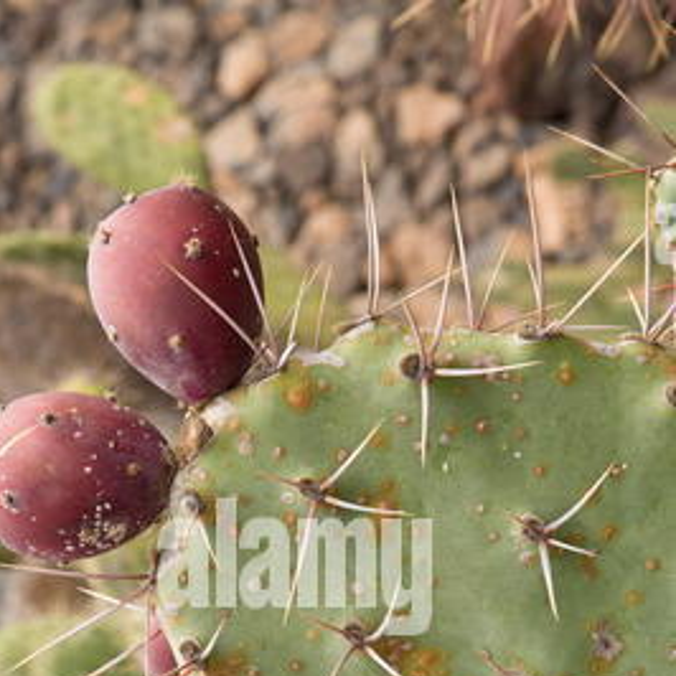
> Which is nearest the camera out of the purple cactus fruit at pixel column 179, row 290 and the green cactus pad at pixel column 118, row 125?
the purple cactus fruit
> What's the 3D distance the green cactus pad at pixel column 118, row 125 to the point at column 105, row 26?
roughly 18 in
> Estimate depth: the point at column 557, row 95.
roughly 56 in
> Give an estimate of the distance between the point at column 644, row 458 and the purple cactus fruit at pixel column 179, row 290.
roughly 6 in
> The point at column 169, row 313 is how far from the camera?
roughly 29 in
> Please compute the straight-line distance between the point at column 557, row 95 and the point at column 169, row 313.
roughly 29 in
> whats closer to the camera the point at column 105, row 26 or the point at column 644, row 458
the point at column 644, row 458
